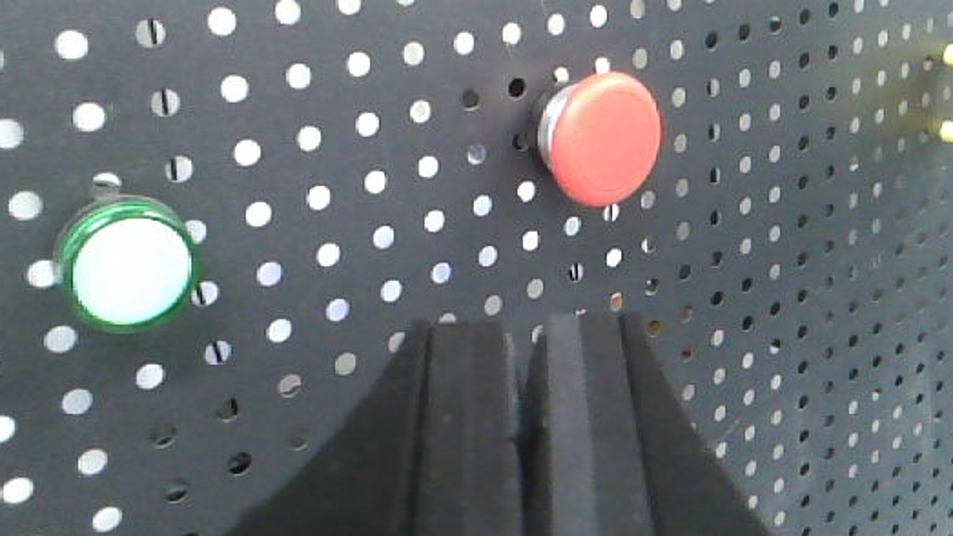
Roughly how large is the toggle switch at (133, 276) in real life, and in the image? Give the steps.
True span ≈ 3.1 cm
Endpoints: (96, 202), (157, 323)
Span in pixels = √((157 − 96)² + (323 − 202)²) = 136 px
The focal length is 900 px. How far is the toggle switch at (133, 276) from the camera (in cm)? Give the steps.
Distance = focal length × true span ÷ span in pixels = 900 × 3.1 ÷ 136 = 20.5 cm
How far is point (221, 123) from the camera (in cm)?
22.2
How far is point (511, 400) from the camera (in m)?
0.09
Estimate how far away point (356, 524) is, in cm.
7.1
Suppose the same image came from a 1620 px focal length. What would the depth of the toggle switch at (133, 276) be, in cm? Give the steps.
Distance = focal length × true span ÷ span in pixels = 1620 × 3.1 ÷ 136 = 36.9 cm
